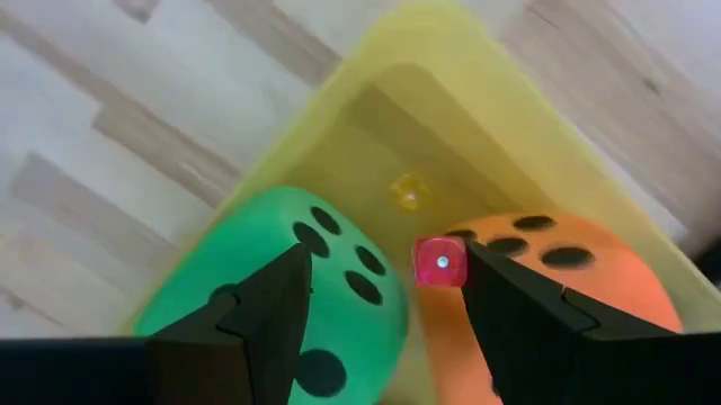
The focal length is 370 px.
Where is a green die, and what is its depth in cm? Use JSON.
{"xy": [349, 326], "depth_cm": 11.6}
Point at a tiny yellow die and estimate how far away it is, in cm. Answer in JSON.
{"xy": [408, 192], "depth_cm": 18.2}
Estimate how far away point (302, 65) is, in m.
0.17
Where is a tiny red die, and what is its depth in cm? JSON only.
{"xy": [437, 270], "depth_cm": 10.3}
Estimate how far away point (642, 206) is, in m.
0.18
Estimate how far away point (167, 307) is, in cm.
11.4
